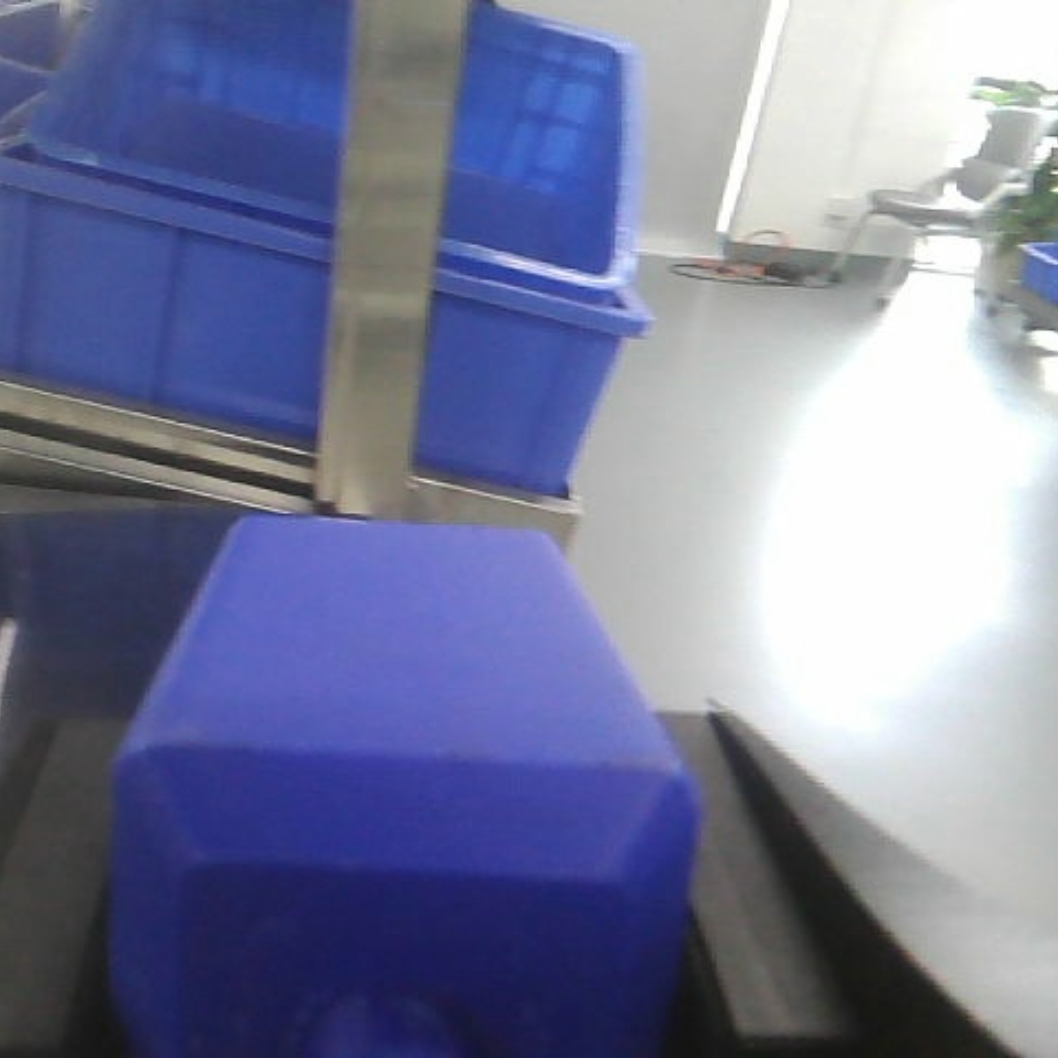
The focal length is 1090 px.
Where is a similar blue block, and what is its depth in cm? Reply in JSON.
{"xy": [406, 799], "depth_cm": 7.3}
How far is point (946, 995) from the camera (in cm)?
6.5
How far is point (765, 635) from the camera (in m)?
2.092
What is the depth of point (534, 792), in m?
0.074
